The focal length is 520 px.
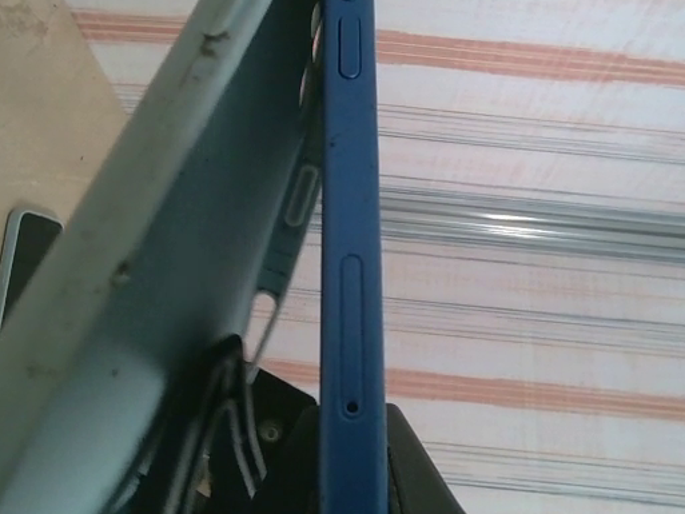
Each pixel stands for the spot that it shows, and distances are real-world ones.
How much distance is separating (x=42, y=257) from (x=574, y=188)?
659 mm

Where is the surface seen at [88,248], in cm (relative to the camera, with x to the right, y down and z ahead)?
(-3.1, -0.1, 6.4)

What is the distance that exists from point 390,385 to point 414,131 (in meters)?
0.335

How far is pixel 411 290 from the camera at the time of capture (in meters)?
0.759

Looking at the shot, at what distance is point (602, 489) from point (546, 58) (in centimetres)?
53.0

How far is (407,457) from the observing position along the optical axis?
74 mm

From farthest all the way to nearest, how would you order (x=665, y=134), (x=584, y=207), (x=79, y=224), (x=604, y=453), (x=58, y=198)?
(x=584, y=207)
(x=604, y=453)
(x=665, y=134)
(x=58, y=198)
(x=79, y=224)

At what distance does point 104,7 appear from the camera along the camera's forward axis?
0.517m

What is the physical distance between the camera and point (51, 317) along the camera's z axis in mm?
62

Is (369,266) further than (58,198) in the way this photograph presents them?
No

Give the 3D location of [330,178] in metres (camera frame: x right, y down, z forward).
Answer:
(-0.002, -0.012, 0.076)

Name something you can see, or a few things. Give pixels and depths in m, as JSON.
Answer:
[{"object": "blue phone", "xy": [350, 202], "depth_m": 0.075}]

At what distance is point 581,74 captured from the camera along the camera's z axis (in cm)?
53.8

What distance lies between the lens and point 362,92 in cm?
8.1

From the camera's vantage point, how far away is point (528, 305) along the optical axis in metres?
0.754

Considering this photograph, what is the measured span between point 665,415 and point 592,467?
0.427 feet

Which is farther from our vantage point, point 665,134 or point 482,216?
point 482,216

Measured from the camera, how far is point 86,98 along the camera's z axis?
0.566m
